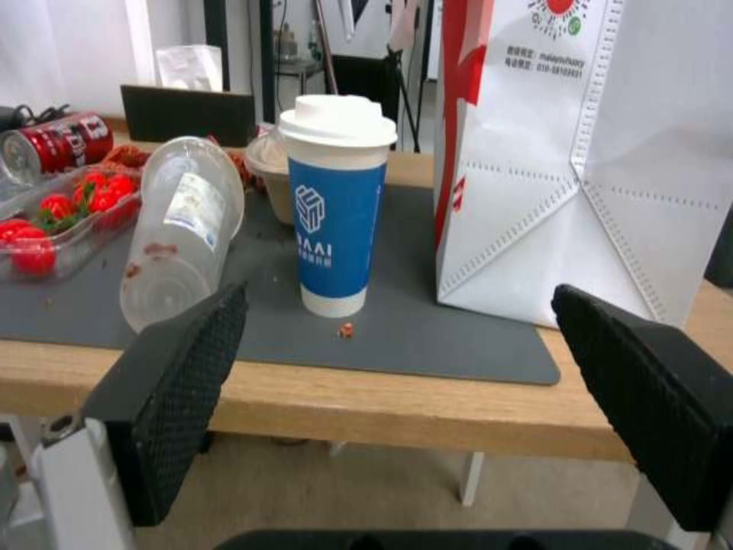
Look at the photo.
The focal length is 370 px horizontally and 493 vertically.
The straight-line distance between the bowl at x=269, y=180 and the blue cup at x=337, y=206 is 17.0 cm.
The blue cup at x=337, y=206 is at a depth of 26.6 cm.
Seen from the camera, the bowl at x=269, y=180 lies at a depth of 40.7 cm.
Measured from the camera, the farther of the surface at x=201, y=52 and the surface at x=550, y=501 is the surface at x=550, y=501.
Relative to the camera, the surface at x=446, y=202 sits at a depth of 33.2 cm.
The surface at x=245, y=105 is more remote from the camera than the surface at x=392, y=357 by 45.9 cm.
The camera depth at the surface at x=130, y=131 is 72.2 cm.
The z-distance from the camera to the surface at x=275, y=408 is 23.1 cm.
